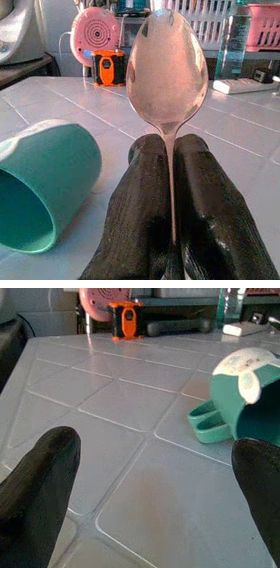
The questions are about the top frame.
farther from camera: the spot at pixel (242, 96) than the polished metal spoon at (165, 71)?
yes
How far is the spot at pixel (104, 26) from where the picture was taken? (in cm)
61.5
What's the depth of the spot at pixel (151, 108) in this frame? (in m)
0.115
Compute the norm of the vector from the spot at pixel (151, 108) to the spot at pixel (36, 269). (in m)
0.142
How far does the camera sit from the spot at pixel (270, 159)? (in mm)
308
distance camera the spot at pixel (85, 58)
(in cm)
62.8
